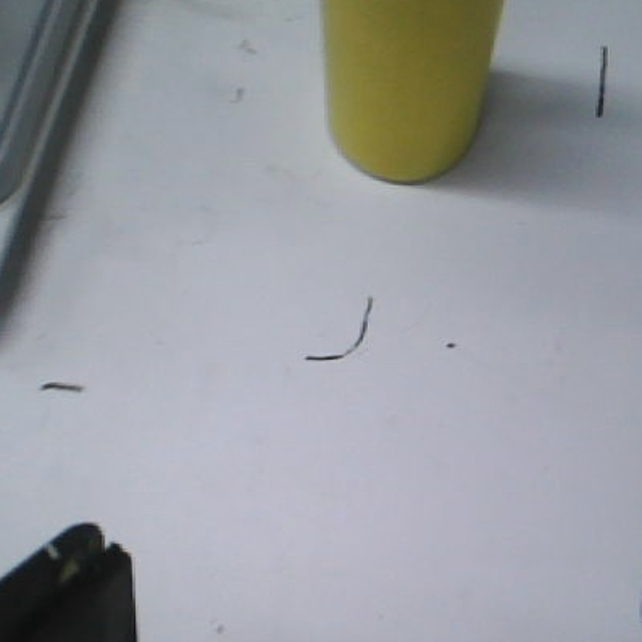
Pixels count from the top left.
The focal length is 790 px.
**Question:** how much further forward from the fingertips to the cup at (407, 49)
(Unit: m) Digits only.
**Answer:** 0.18

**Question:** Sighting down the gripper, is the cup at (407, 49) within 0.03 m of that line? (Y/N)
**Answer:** N

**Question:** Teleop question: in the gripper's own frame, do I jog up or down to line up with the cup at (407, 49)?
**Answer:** up

